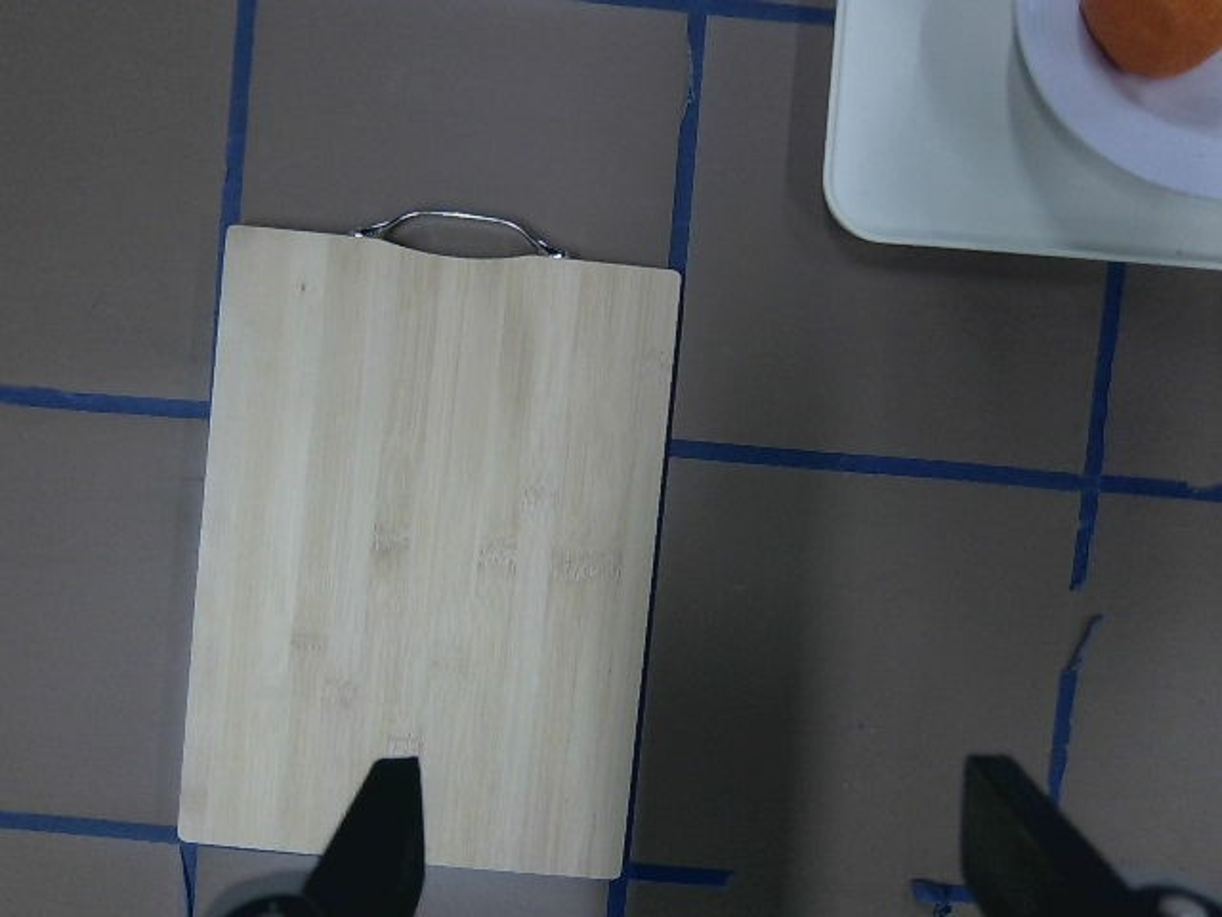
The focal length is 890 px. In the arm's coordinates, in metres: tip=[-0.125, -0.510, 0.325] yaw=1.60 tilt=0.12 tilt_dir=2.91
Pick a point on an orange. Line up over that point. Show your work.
Orange: at (1148, 37)
Where the gripper would land: (628, 569)
Offset right in the image ≈ 0.259 m
Offset up in the image ≈ 0.258 m
Image right, in the arm's axes = (cos(yaw), sin(yaw)) = (cos(1.60), sin(1.60)) = (-0.029, 1.000)
Image up, in the arm's axes = (-sin(yaw), cos(yaw)) = (-1.000, -0.029)
Move = offset right × image right + offset up × image up = 0.259 × (-0.029, 1.000) + 0.258 × (-1.000, -0.029) = (-0.266, 0.252) m
New position = tip + move = (-0.125, -0.510) + (-0.266, 0.252) = (-0.391, -0.258) m
Length of the move = √((-0.266)² + 0.252²) = 0.366 m
Lined up already (within 0.02 m)? 0.366 ≥ 0.02, so no
